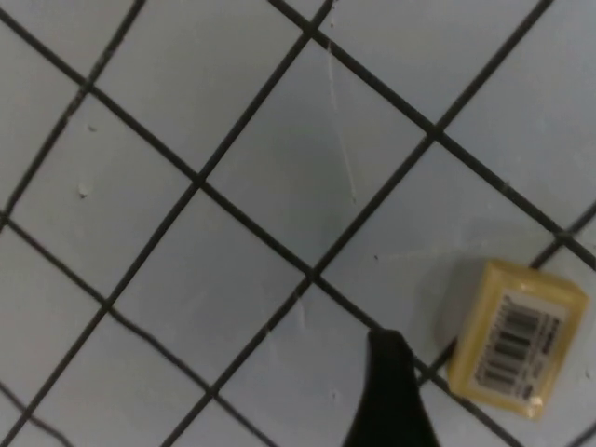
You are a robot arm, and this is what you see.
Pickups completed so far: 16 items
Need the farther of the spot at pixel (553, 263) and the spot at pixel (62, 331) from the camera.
The spot at pixel (62, 331)
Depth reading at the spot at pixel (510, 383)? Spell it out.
One hundred forty-eight millimetres
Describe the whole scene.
The camera looks down at a floor of pale grey square tiles with dark grout lines running diagonally. A small yellow box-shaped object with a barcode label sits at the lower right. A dark, blurry shape pokes up from the bottom edge beside it.
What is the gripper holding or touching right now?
The gripper doesn't appear to be holding anything.
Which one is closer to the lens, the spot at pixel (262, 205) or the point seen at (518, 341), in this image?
The point seen at (518, 341)
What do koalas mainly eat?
Koalas mainly eat eucalyptus leaves.
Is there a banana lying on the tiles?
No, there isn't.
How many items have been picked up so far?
So far, 16 items have been picked up.
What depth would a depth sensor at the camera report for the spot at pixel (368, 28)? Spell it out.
One hundred fifty-four millimetres
